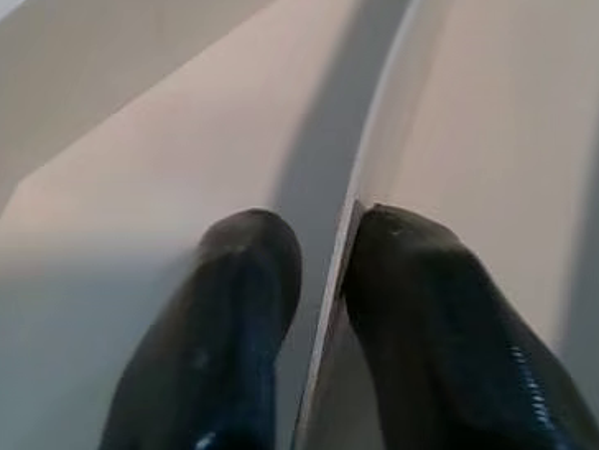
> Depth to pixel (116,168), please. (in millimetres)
130 millimetres
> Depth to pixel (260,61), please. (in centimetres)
14.2 centimetres
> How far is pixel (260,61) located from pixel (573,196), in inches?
2.7 inches
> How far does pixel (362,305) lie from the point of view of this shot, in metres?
0.088 metres
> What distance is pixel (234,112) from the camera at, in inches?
5.3 inches
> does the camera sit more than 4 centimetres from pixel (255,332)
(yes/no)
yes
